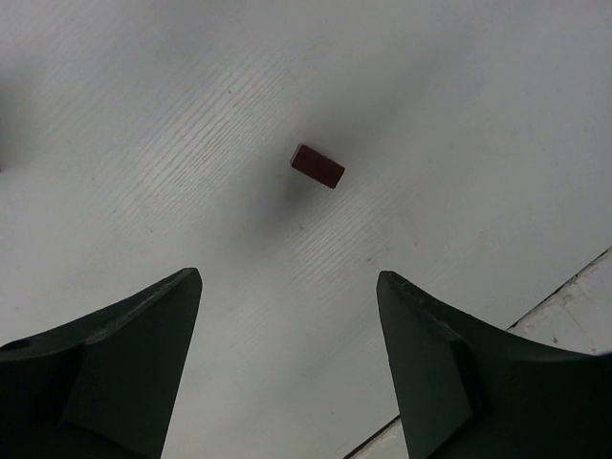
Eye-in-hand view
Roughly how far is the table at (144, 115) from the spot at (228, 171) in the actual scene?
2.4 inches
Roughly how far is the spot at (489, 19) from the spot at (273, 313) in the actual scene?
9.5 inches
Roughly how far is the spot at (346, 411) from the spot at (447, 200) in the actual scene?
7.2 inches
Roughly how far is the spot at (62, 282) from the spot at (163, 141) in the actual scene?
4.8 inches
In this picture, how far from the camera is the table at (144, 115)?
9.2 inches
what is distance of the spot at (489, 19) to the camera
9.1 inches
